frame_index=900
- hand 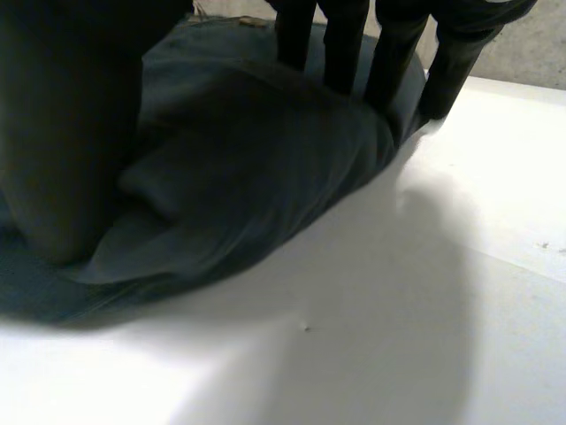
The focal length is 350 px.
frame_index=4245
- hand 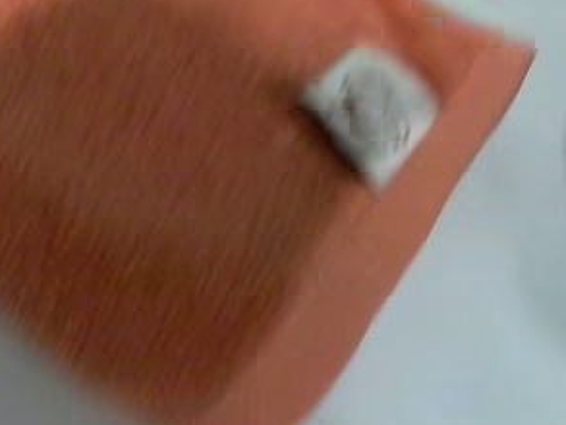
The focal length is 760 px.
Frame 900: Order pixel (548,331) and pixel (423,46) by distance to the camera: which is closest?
Pixel (548,331).
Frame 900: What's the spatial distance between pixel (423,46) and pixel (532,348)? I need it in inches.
24.6 in.
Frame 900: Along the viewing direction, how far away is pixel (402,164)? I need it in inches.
8.3 in.
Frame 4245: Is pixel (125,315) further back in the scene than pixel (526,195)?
Nope.
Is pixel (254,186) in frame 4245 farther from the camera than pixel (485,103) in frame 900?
Nope.
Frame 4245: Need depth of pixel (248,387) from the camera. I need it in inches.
6.7 in.
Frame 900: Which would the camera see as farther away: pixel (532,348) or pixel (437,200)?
Pixel (437,200).
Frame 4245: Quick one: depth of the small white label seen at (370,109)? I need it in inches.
9.7 in.
